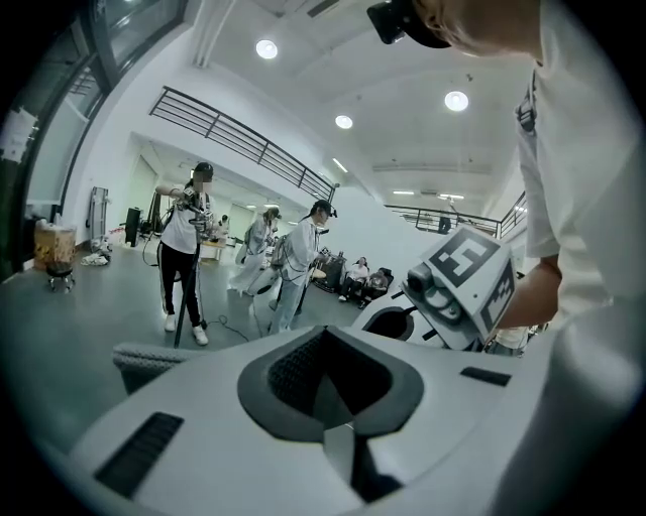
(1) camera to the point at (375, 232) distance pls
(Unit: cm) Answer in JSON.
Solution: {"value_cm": 453.9}
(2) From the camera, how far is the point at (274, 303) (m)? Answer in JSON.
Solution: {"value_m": 2.513}
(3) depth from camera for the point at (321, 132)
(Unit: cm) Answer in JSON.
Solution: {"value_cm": 482.0}
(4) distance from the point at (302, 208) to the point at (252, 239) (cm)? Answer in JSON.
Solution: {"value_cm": 319.6}
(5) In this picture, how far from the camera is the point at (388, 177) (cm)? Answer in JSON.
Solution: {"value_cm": 757.5}
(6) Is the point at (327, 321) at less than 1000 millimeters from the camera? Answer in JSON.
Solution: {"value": false}
